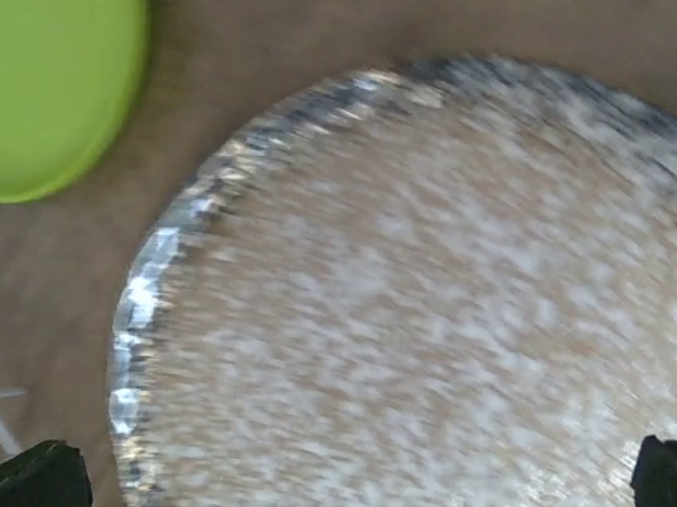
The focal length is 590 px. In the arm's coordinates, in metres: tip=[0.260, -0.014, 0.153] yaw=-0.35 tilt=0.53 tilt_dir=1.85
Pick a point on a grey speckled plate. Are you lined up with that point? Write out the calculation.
Grey speckled plate: pixel (411, 321)
Spot straight below the gripper: (475, 352)
Error right in the picture ≈ -0.024 m
Error up in the picture ≈ 0.010 m
Picture right, in the arm's axes = (cos(yaw), sin(yaw)) = (cos(-0.35), sin(-0.35)) = (0.939, -0.343)
Picture up, in the arm's axes = (-sin(yaw), cos(yaw)) = (0.343, 0.939)
Move = error right × picture right + error up × picture up = -0.024 × (0.939, -0.343) + 0.010 × (0.343, 0.939) = (-0.019, 0.018) m
New position = tip + move = (0.260, -0.014) + (-0.019, 0.018) = (0.241, 0.004) m
Length of the move = √((-0.019)² + 0.018²) = 0.026 m
Lined up (within 0.02 m)? 0.026 ≥ 0.02, so no
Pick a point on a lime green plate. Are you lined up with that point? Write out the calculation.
Lime green plate: pixel (17, 21)
Spot straight below the gripper: (475, 352)
Error right in the picture ≈ -0.218 m
Error up in the picture ≈ 0.150 m
Picture right, in the arm's axes = (cos(yaw), sin(yaw)) = (cos(-0.35), sin(-0.35)) = (0.939, -0.343)
Picture up, in the arm's axes = (-sin(yaw), cos(yaw)) = (0.343, 0.939)
Move = error right × picture right + error up × picture up = -0.218 × (0.939, -0.343) + 0.150 × (0.343, 0.939) = (-0.153, 0.216) m
New position = tip + move = (0.260, -0.014) + (-0.153, 0.216) = (0.107, 0.202) m
Length of the move = √((-0.153)² + 0.216²) = 0.265 m
Lined up (within 0.02 m)? 0.265 ≥ 0.02, so no
